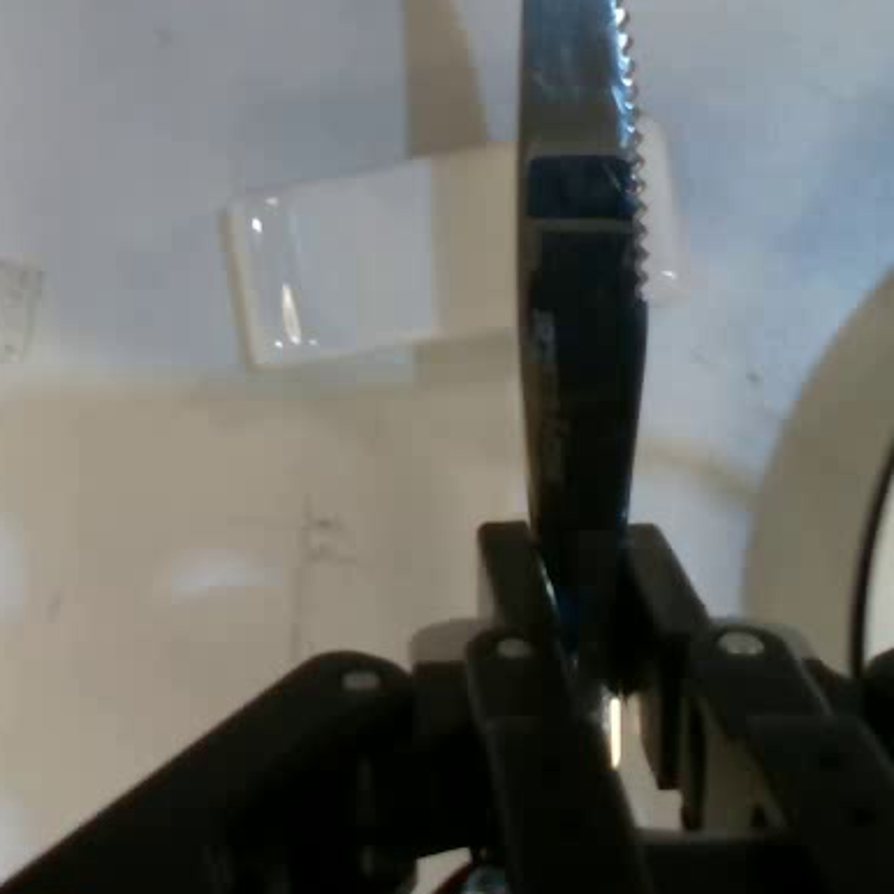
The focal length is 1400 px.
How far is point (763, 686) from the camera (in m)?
0.129
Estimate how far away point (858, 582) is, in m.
0.239
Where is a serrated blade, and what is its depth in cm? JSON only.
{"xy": [580, 142], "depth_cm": 15.6}
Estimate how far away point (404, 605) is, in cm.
25.1
